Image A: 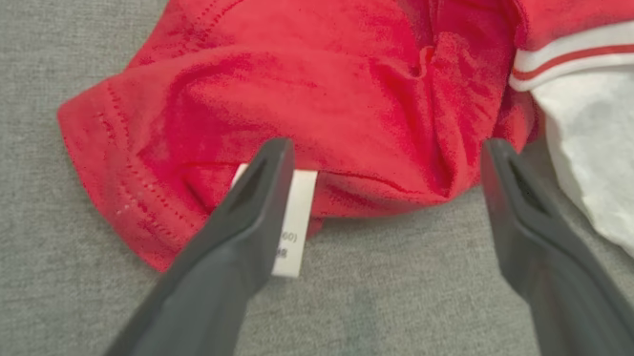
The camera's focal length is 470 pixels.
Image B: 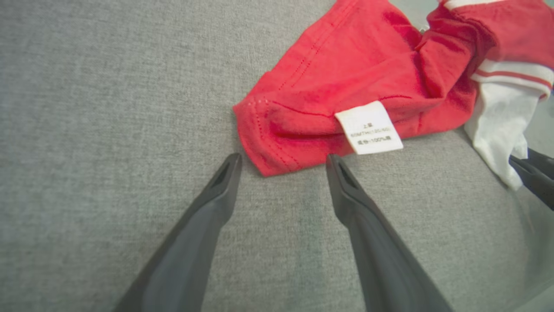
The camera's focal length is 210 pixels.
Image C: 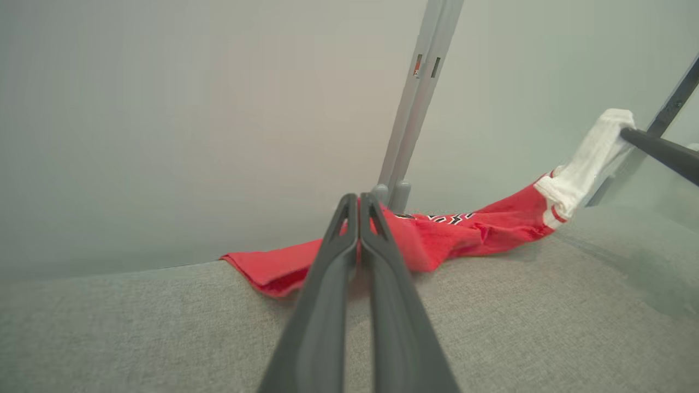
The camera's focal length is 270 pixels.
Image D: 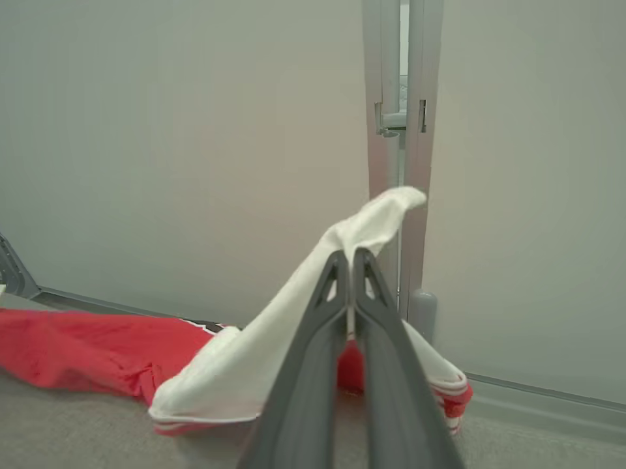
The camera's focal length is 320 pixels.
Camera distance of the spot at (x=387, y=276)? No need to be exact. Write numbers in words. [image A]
One hundred sixty-seven millimetres.
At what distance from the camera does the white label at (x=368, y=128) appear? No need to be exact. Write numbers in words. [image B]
One hundred five millimetres.
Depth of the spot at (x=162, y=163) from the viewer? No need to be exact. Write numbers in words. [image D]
Five hundred thirteen millimetres.
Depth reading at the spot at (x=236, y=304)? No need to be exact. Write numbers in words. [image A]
Seventy-nine millimetres.
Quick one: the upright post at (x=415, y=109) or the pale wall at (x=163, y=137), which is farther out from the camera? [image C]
The upright post.
